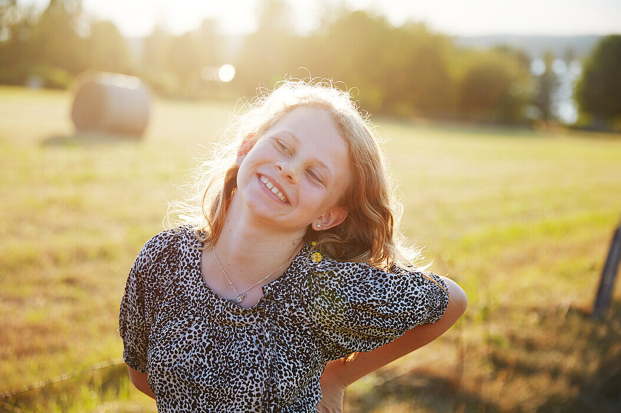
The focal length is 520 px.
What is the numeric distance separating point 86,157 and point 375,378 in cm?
710

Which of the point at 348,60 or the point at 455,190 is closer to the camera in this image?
the point at 455,190

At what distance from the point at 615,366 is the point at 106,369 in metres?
2.97

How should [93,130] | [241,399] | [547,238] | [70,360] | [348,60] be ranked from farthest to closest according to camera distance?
[348,60] > [93,130] > [547,238] > [70,360] > [241,399]

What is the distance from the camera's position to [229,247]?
4.96 feet

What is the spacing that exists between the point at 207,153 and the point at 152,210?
155 inches

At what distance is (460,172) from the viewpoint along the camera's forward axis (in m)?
12.1

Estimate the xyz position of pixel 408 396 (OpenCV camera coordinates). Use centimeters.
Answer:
(52, 102, 280)

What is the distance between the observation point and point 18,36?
1974cm

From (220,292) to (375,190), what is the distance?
1.76ft

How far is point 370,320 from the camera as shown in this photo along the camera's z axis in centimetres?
142

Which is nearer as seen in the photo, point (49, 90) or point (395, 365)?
point (395, 365)

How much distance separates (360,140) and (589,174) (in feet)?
48.2

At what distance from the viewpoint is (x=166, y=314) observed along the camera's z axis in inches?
56.8

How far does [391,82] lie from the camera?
37.1 metres

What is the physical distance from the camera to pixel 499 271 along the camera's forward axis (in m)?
4.74

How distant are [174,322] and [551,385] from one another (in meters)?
2.48

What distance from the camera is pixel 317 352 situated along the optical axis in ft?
4.66

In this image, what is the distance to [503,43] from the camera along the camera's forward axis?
60.4m

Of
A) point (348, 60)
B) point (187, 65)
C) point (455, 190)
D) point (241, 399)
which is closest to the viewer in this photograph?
point (241, 399)

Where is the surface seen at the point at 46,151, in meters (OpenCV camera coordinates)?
(-4.26, -0.89, 8.42)

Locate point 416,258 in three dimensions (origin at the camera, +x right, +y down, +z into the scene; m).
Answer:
(0.37, 0.18, 1.83)

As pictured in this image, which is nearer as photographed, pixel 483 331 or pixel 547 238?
pixel 483 331
